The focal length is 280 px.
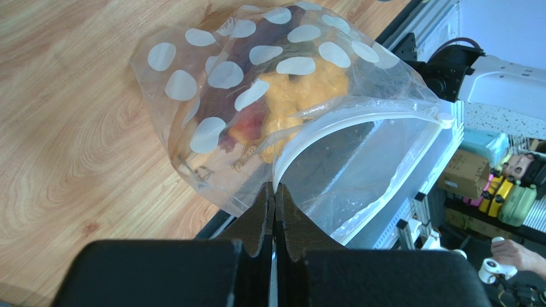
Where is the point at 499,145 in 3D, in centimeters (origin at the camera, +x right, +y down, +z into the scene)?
(247.2, -12.2, 304.4)

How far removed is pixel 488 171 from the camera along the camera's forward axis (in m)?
3.123

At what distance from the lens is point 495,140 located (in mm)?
2983

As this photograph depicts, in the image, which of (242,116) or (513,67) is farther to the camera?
(513,67)

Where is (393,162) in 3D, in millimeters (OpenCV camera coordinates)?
(87, 5, 205)

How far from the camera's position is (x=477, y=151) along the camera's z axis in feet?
10.093

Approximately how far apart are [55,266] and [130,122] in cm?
16.6

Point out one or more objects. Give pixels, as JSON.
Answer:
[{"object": "white zipper", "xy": [359, 118]}]

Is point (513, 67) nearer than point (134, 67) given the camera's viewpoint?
No

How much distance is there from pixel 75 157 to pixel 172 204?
0.118 m

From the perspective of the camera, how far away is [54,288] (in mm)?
287

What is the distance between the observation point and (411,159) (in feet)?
0.681

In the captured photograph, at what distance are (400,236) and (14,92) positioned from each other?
0.914 meters

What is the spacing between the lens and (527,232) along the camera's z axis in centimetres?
332.7

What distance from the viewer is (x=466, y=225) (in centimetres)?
377.6

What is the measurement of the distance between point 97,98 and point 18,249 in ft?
0.523

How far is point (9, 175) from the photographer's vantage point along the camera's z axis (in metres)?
0.236

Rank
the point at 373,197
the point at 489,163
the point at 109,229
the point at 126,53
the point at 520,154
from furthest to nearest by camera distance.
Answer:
the point at 520,154 → the point at 489,163 → the point at 109,229 → the point at 126,53 → the point at 373,197
